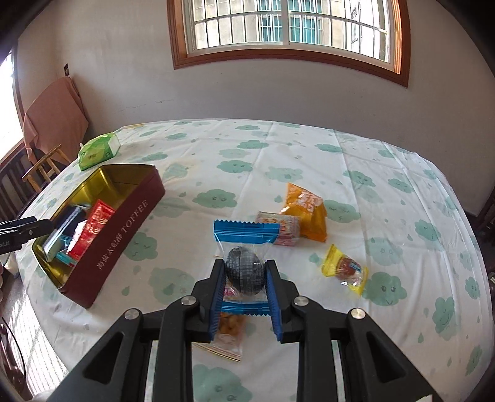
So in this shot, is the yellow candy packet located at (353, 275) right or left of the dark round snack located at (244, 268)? right
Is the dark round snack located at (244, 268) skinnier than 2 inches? yes
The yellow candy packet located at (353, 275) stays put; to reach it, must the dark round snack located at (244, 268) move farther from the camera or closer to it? farther
